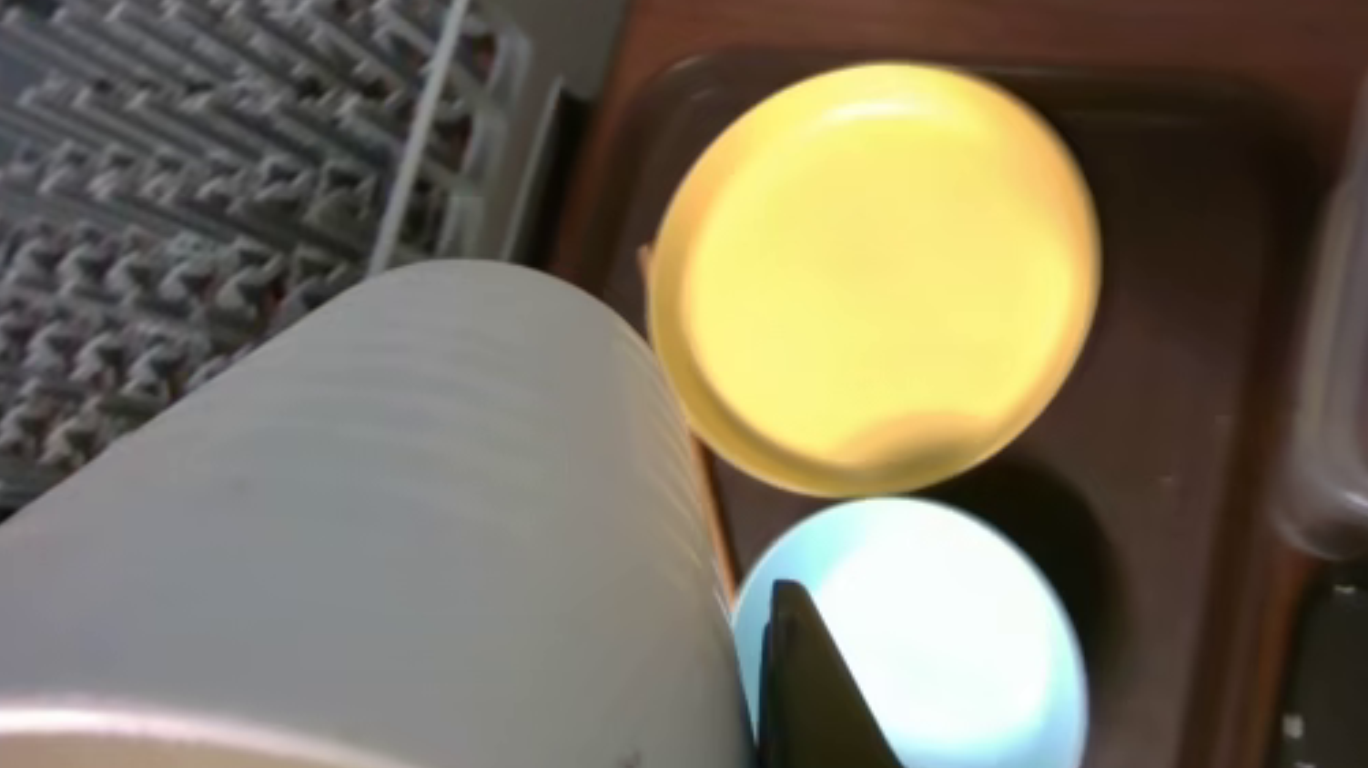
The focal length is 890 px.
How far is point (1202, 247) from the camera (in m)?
0.33
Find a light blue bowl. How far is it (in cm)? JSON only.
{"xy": [937, 602], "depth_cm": 32.6}
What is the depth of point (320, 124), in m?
0.50
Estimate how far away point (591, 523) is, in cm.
8.0
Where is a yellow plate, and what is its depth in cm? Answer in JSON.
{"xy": [877, 269], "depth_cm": 37.8}
